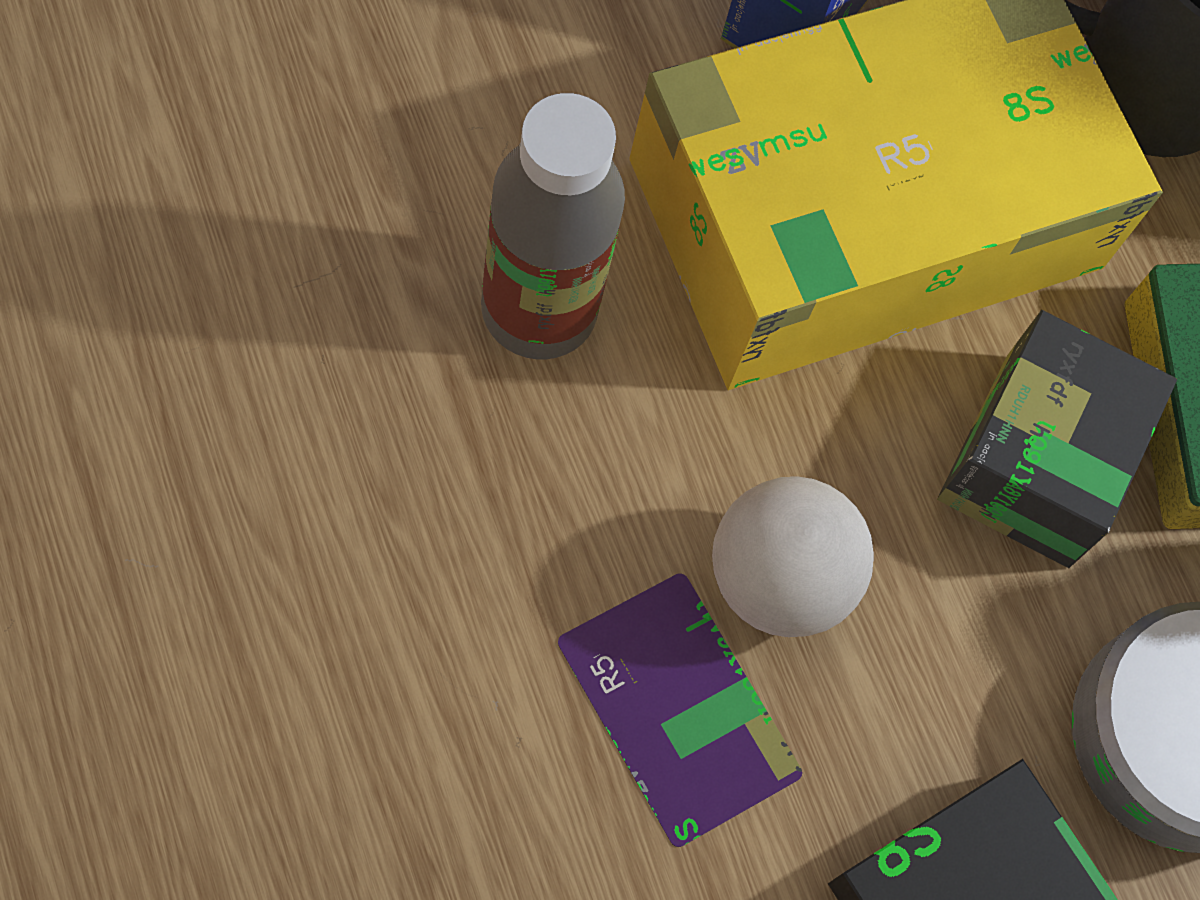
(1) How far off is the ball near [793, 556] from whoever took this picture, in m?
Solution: 0.677 m
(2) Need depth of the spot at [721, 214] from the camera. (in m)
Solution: 0.706 m
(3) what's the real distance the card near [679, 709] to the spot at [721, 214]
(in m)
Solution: 0.177 m
